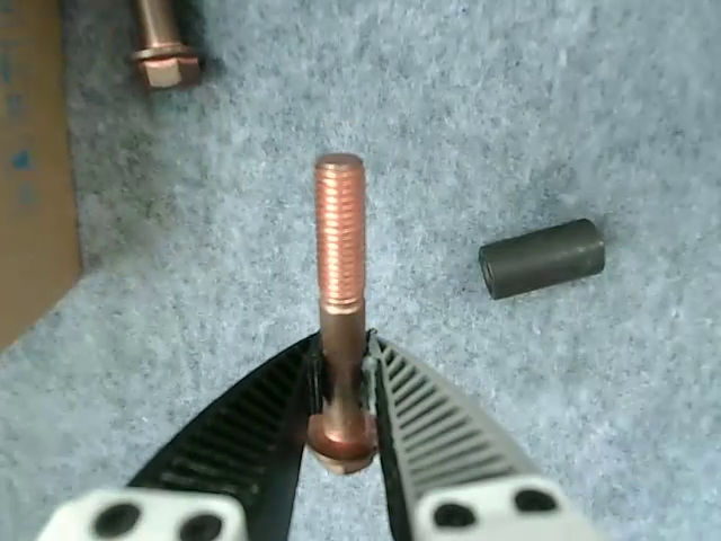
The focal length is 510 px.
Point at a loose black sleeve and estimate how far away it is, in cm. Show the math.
Pixel: (542, 258)
Opposite edges: (536, 231), (550, 285)
Apparent span = √((550 − 536)² + (285 − 231)²) = 56 px
Actual span ≈ 1.7 cm
Depth = focal length × actual span ÷ apparent span = 510 × 1.7 ÷ 56 = 15.5 cm
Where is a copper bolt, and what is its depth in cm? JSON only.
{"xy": [341, 258], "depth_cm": 10.6}
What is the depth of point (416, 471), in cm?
8.3
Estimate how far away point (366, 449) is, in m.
0.12
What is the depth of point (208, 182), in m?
0.16
